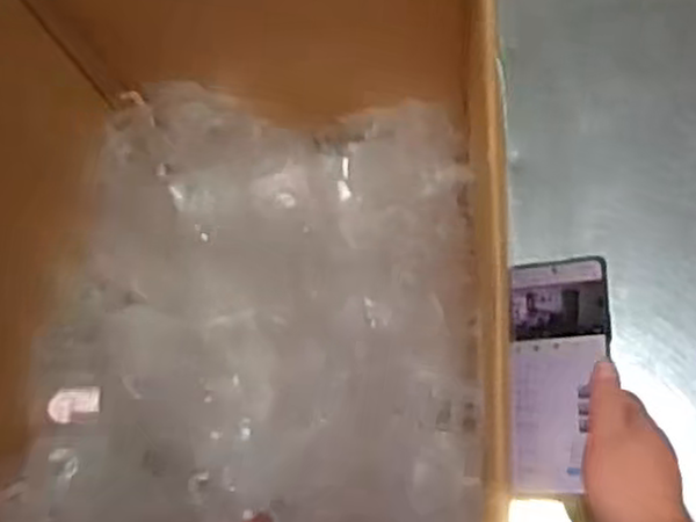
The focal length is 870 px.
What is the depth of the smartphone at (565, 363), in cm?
60.6
